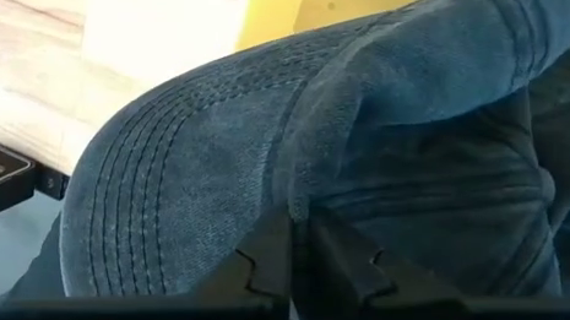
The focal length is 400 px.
depth to the point at column 434, row 294: 0.061 m
depth to the point at column 479, row 228: 0.137 m
depth to the point at column 380, row 255: 0.074 m
depth to the point at column 291, row 199: 0.100 m
depth to the point at column 359, row 104: 0.110 m
depth to the point at column 103, row 216: 0.120 m
